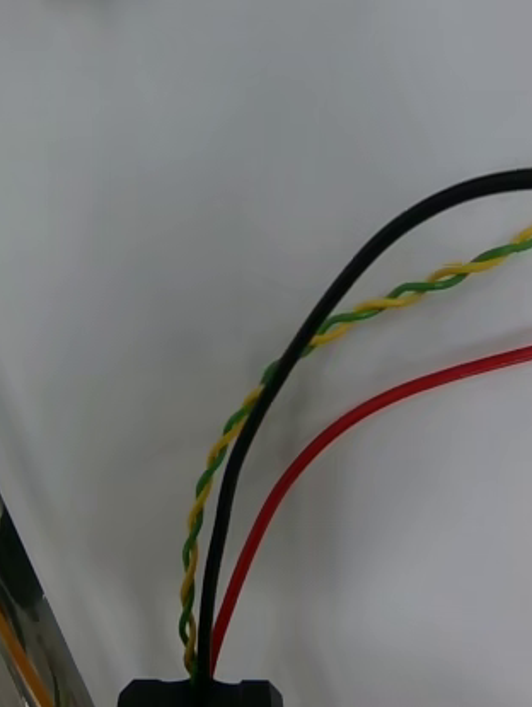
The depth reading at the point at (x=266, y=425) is 103 millimeters.
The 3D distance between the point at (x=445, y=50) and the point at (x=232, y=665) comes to 103 millimeters.
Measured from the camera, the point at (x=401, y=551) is 109 millimeters away.
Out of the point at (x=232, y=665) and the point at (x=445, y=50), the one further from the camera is the point at (x=232, y=665).
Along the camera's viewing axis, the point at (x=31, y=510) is 112 millimeters out.
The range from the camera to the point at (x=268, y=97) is 87 millimeters.
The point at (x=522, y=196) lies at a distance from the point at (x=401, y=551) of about 56 millimeters.
